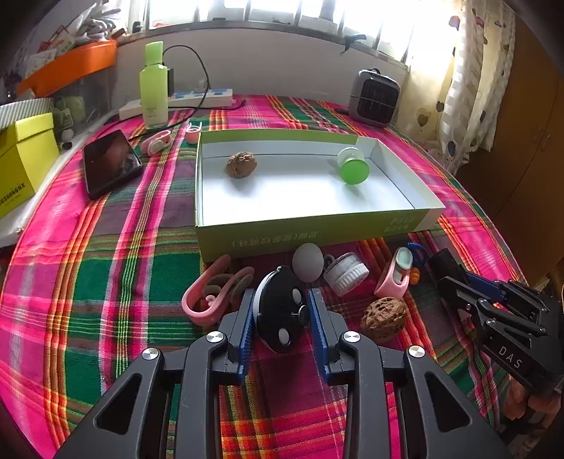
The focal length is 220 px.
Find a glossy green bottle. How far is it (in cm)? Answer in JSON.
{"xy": [153, 88], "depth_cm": 23.2}
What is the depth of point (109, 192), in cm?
17.6
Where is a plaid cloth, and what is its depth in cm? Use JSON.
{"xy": [98, 276], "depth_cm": 12.0}
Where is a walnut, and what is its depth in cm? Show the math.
Location: (241, 163)
Edge pixels: (226, 169), (255, 160)
Size in pixels = √((255 − 226)² + (169 − 160)²) = 30 px
Physical size ≈ 2.9 cm
Depth = focal length × physical size / size in pixels = 220 × 2.9 / 30 = 21.3 cm
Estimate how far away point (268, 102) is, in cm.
41.8
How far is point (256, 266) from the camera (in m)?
0.15
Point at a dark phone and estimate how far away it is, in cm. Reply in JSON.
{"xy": [112, 163], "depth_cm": 19.3}
